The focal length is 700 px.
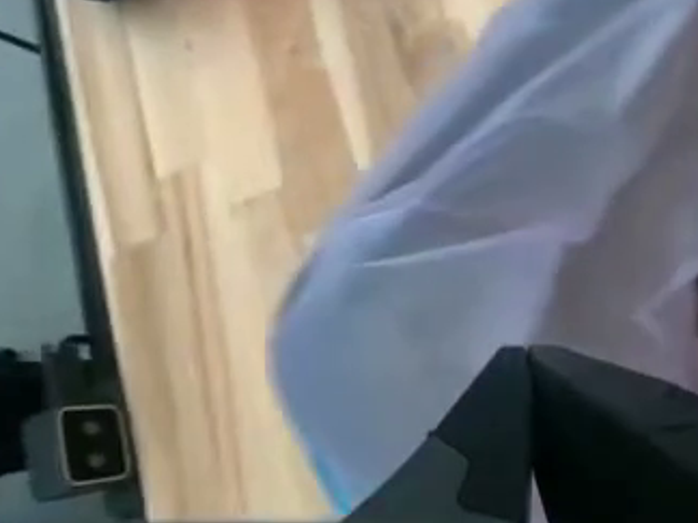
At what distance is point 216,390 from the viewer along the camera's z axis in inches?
16.81

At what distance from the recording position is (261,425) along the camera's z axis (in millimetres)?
410

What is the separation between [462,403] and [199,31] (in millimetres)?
446

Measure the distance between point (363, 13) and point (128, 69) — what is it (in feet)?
0.568

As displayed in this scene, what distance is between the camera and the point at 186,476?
42.5 cm

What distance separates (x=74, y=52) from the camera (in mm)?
525

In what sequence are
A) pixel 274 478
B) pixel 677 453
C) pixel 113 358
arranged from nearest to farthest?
pixel 677 453
pixel 274 478
pixel 113 358

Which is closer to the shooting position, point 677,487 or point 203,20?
point 677,487

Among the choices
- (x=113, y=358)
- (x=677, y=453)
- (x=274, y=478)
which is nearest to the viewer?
(x=677, y=453)

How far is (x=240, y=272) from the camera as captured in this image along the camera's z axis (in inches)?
17.11

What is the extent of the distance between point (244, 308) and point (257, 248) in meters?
0.037

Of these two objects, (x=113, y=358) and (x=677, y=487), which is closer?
(x=677, y=487)

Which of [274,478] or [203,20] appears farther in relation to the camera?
[203,20]

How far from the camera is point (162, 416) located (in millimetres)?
440

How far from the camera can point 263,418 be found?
410 mm

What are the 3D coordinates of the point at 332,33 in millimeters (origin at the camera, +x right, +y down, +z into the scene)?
(-9, -141, 436)

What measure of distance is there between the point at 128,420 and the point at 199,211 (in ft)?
0.437

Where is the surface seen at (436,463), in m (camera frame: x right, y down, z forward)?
(0.009, 0.020, 0.069)

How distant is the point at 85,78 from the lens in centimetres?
51.5

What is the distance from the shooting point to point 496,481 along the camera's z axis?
2.53 inches

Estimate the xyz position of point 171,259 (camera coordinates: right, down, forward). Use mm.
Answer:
(-108, -1, 458)

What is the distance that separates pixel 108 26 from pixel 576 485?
0.522m

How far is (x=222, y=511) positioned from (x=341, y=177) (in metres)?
0.202
